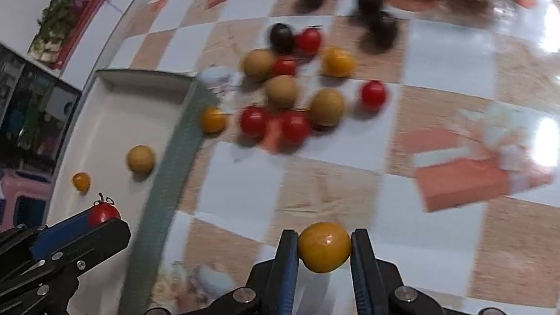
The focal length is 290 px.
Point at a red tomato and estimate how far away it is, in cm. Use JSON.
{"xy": [373, 94], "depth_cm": 18.0}
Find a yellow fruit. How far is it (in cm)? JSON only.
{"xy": [323, 243], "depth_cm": 11.0}
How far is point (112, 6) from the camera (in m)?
1.271
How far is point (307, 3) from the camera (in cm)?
24.3
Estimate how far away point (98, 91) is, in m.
0.285
